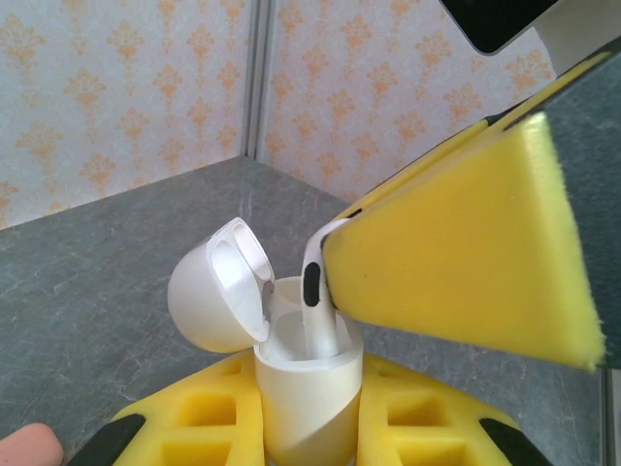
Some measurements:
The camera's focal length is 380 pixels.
hey which is further back, the point at (318, 22) or the white charging case at (306, 388)
Tell me briefly. Probably the point at (318, 22).
Find the depth of the point at (138, 154). Tell me briefly. I'd say 66 centimeters.
Is the point at (338, 422) more distant from the camera than 3 centimeters? yep
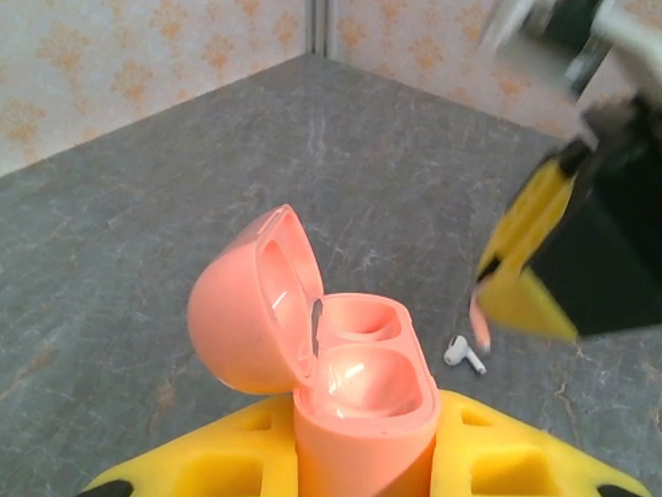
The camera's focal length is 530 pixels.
hey which is further back, the open coral charging case at (364, 406) or the white earbud at (466, 356)
Tell me briefly. Probably the white earbud.
Find the depth of the point at (553, 222). Tell me briefly. I'd say 19 centimeters.
Is the point at (416, 439) more distant from the camera than 5 centimeters? yep
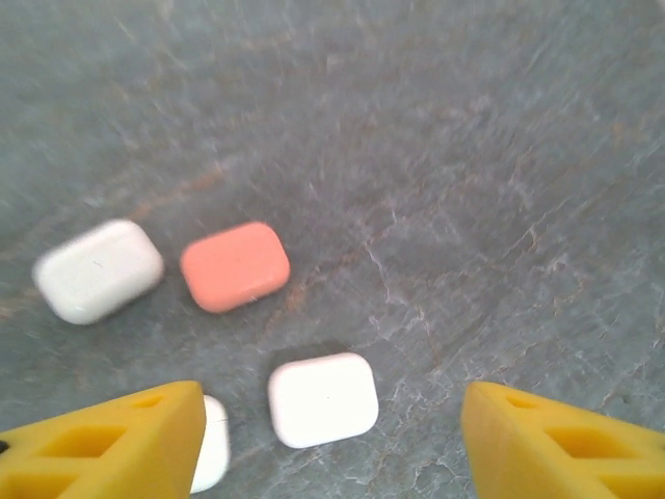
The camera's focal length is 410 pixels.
hey which is further back, the coral case at (235, 265) or the point at (425, 117)
Tell me briefly. Probably the point at (425, 117).
Find the depth of the white case at (322, 399). Tell me briefly. I'd say 22 centimeters.
Is the point at (231, 448) more distant from the camera than 45 centimeters? nope
